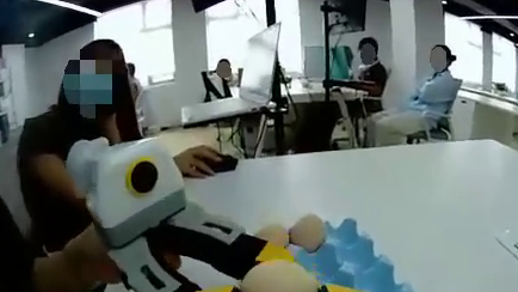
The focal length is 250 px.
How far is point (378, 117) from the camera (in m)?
1.91
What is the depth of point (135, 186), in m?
0.15
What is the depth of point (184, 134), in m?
3.81
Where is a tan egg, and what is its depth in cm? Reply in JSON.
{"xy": [307, 232], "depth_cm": 29.0}
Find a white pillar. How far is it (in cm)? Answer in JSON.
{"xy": [415, 4], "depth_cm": 296.1}
